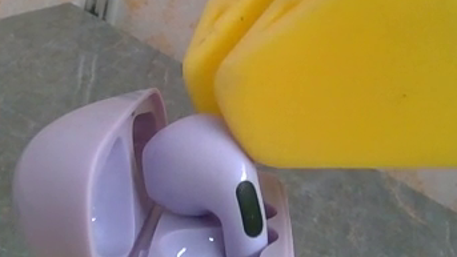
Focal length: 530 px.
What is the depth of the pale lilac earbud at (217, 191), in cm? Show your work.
Actual span ≈ 2.1 cm
Opposite edges: (158, 135), (267, 237)
Span in the image = √((267 - 158)² + (237 - 135)²) = 149 px
Distance = focal length × actual span / span in the image = 530 × 2.1 / 149 = 7.5 cm
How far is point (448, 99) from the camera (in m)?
0.06
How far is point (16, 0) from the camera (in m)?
0.75
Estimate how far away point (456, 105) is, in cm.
6.0
